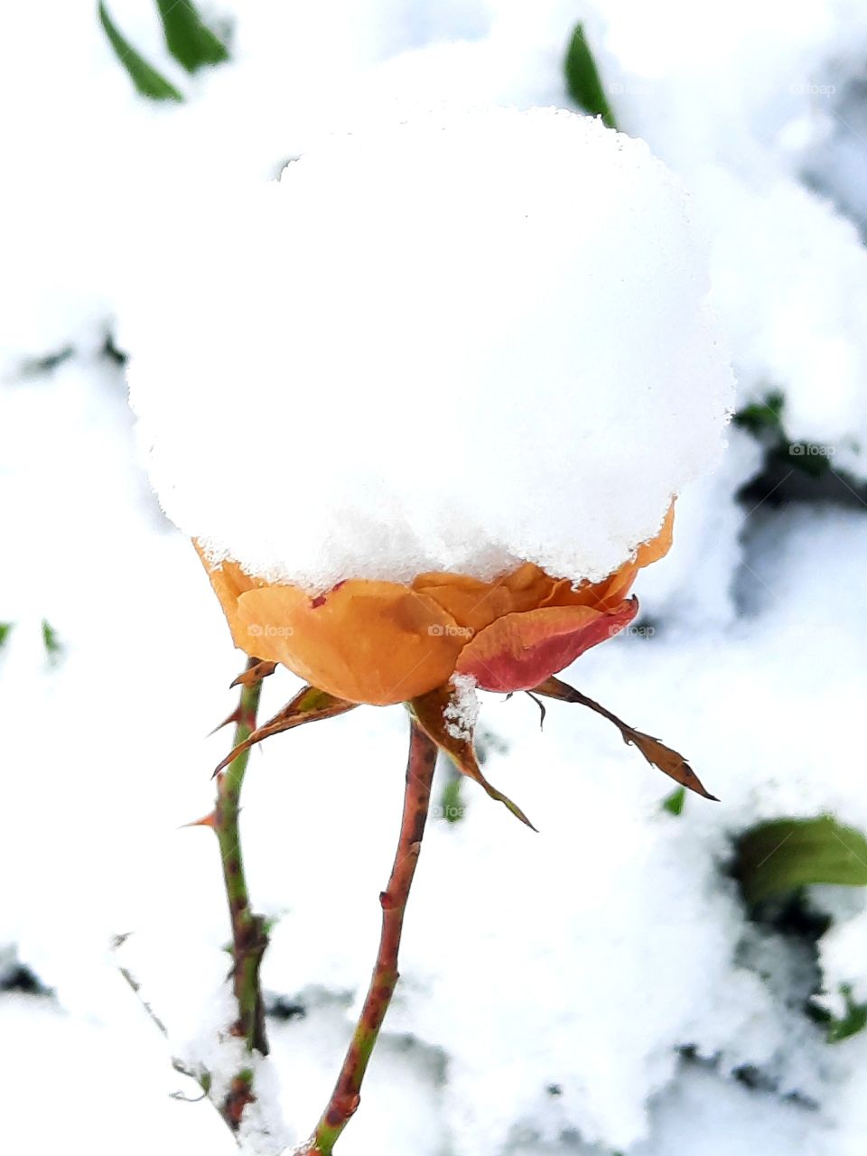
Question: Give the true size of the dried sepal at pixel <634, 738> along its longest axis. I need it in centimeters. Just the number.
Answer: 3.0

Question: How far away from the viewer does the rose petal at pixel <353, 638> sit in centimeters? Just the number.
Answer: 22.6

